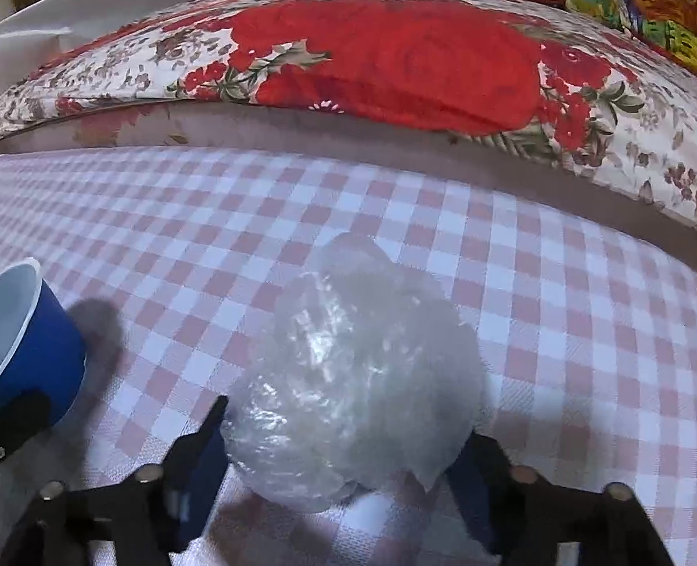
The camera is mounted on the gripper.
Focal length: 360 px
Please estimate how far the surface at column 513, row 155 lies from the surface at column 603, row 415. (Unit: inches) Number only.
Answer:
6.4
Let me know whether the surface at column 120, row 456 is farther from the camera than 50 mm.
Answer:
Yep.
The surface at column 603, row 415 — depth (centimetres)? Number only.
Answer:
11.4
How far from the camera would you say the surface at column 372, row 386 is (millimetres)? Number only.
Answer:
80
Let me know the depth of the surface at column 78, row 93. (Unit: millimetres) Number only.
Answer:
280
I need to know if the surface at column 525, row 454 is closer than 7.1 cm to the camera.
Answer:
Nope.
